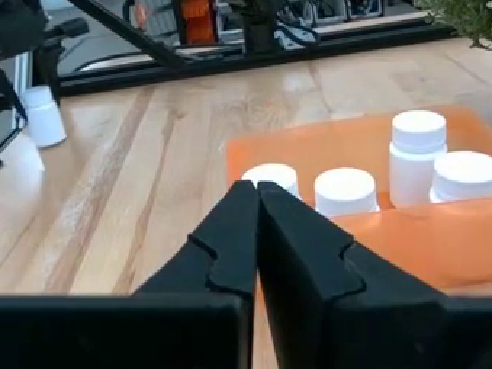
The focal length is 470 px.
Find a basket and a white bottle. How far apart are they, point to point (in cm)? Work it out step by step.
Basket: at (457, 244), depth ≈ 26.5 cm
White bottle: at (45, 118), depth ≈ 59.5 cm
Gap across the image ≈ 35.6 cm
Depth gap = 59.5 - 26.5 = 33.0 cm
Distance = sqrt(gap across the image^2 + depth gap^2) = sqrt(35.6^2 + 33.0^2) = 48.5 cm
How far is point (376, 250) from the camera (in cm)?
26.1
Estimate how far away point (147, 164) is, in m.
0.51
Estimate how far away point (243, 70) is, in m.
0.74
